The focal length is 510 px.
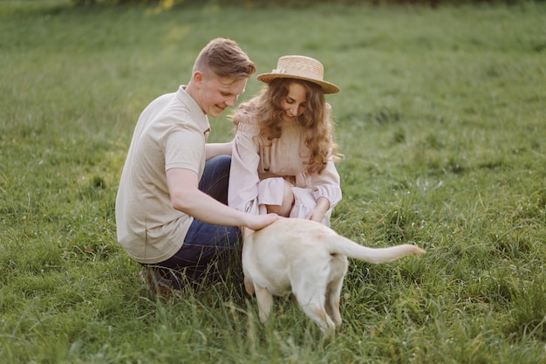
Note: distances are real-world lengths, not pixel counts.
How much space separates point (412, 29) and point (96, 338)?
13.4 meters

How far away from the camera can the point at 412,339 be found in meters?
2.75

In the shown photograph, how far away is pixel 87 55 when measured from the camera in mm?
12164

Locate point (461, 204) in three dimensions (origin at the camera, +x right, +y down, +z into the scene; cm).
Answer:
(167, 20, 453)

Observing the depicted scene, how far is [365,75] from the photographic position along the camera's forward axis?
10.4 metres

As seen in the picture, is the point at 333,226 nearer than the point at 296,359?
No

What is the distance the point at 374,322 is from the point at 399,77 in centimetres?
791

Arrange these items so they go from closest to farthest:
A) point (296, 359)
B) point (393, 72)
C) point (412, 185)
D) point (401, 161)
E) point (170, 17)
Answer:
point (296, 359)
point (412, 185)
point (401, 161)
point (393, 72)
point (170, 17)

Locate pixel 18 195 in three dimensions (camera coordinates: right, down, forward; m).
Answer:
(-2.23, 0.12, 4.51)

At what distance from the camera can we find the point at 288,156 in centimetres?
383

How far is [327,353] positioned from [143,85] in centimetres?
763

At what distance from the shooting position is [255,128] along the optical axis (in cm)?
372

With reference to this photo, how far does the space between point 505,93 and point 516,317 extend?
641 centimetres

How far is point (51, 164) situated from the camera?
5.30 m

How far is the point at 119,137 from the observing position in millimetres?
6266

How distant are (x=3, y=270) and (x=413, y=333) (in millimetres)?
2705

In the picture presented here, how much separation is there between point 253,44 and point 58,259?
10915 mm

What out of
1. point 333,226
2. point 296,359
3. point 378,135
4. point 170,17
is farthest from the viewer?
point 170,17

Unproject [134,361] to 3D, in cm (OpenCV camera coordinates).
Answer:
(-69, 90, 256)

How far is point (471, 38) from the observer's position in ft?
40.8

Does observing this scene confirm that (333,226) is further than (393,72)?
No

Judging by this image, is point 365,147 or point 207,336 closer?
point 207,336

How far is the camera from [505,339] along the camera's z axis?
278cm
